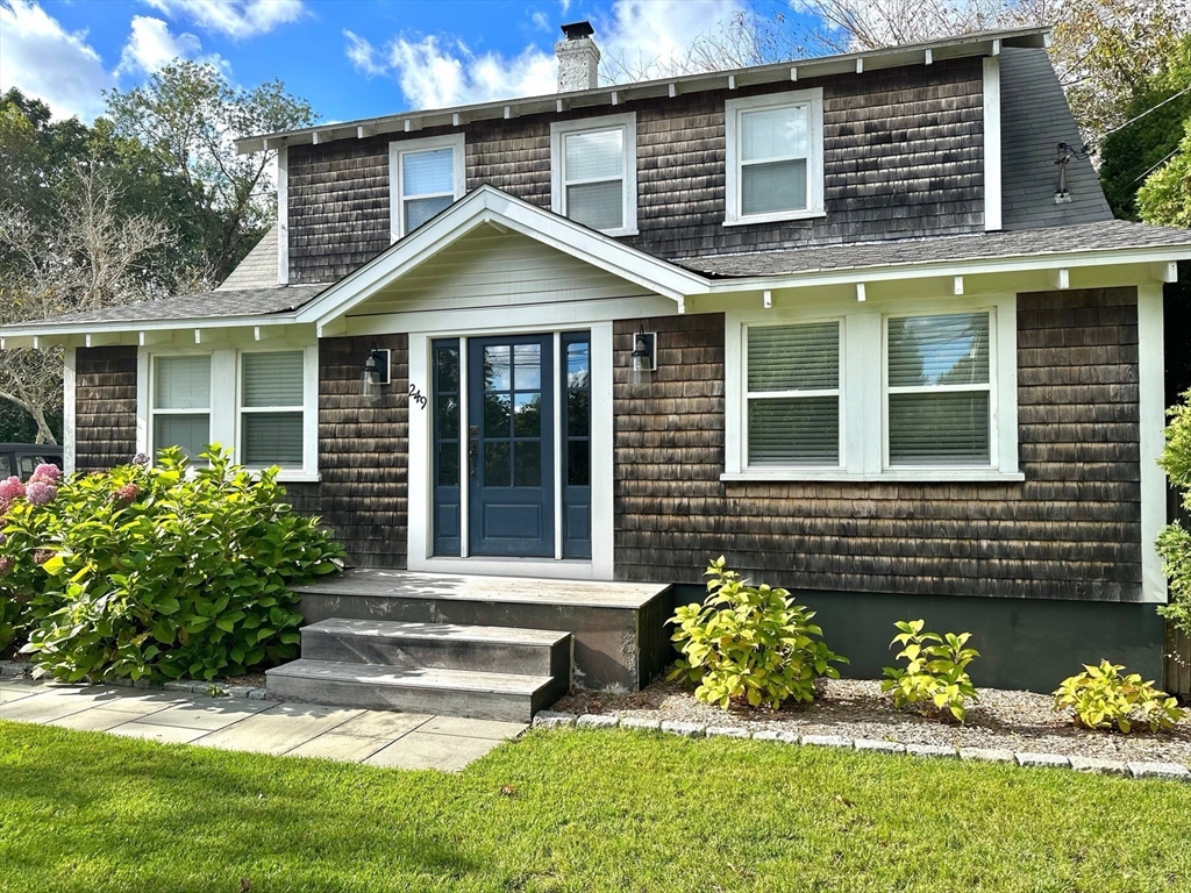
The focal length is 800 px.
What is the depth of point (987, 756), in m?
4.281
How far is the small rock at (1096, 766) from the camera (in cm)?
414.1
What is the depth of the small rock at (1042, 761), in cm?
421.1
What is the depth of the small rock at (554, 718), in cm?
485.9
